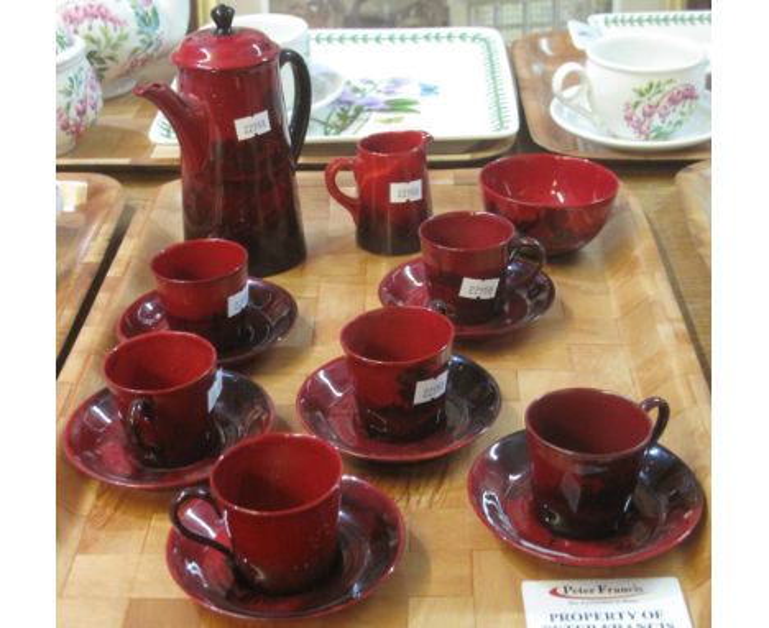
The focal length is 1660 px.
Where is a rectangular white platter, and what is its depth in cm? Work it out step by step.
Location: (409, 87)
Edge pixels: (156, 117), (511, 84)
Size in pixels = sqrt((511 - 156)^2 + (117 - 84)^2) = 357 px
Physical size: about 32.1 cm
Distance from the camera = focal length * physical size / size in pixels = 1660 * 32.1 / 357 = 149.3 cm
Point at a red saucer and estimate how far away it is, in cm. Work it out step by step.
Location: (329, 595)
Edge pixels: (174, 579), (405, 541)
Size in pixels = sqrt((405 - 174)^2 + (579 - 541)^2) = 234 px
Physical size: about 13.3 cm
Distance from the camera = focal length * physical size / size in pixels = 1660 * 13.3 / 234 = 94.4 cm
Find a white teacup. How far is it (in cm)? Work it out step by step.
Location: (636, 84)
Edge pixels: (552, 91), (704, 78)
Size in pixels = sqrt((704 - 552)^2 + (91 - 78)^2) = 153 px
Physical size: about 12.4 cm
Distance from the camera = focal length * physical size / size in pixels = 1660 * 12.4 / 153 = 134.5 cm
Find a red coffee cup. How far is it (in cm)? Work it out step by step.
Location: (275, 510)
Edge pixels: (268, 434), (281, 592)
Size in pixels = sqrt((281 - 268)^2 + (592 - 434)^2) = 159 px
Physical size: about 8.9 cm
Distance from the camera = focal length * physical size / size in pixels = 1660 * 8.9 / 159 = 92.9 cm
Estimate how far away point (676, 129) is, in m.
1.37
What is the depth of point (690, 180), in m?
1.31
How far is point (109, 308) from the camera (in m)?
1.16
